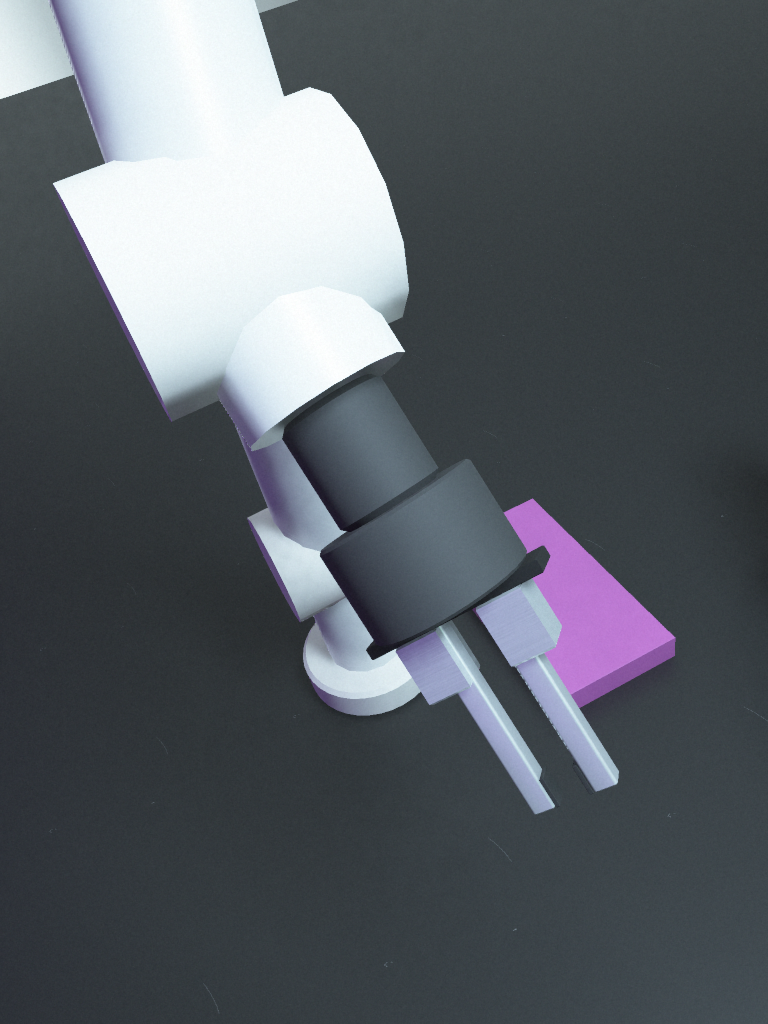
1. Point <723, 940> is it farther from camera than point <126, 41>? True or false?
True.
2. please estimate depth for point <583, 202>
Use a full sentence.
Looking through the camera, point <583, 202> is about 1488 mm away.
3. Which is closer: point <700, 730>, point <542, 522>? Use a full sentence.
Between point <700, 730> and point <542, 522>, the one that comes first in depth is point <700, 730>.
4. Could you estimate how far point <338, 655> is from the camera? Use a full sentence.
Point <338, 655> has a depth from the camera of 740 mm.
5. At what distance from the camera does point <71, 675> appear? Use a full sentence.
The distance from the camera to point <71, 675> is 874 mm.
